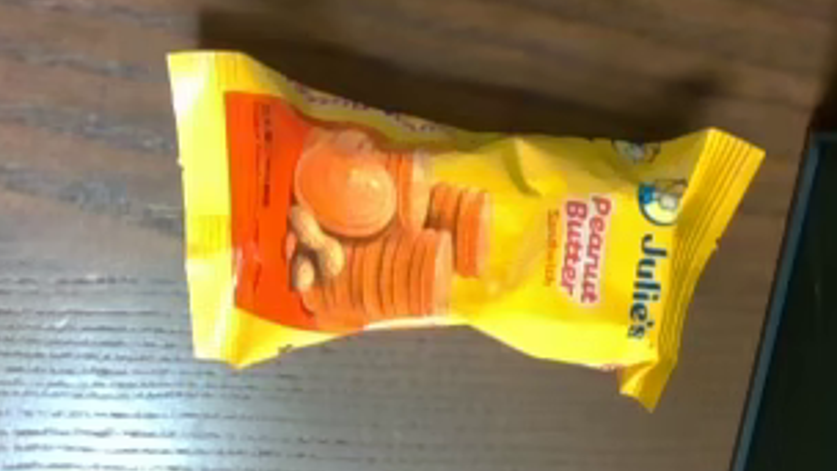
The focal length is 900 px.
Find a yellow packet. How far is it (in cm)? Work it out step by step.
Position in the image: (378, 218)
Edges: (185, 201), (696, 283)
Apparent span = sqrt((696 - 185)**2 + (283 - 201)**2) = 518 px
Physical span ~ 11.2 cm
Depth = focal length * physical span / apparent span = 900 * 11.2 / 518 = 19.5 cm
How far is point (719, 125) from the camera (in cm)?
22.3
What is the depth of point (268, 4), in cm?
19.1
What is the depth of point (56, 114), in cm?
18.7
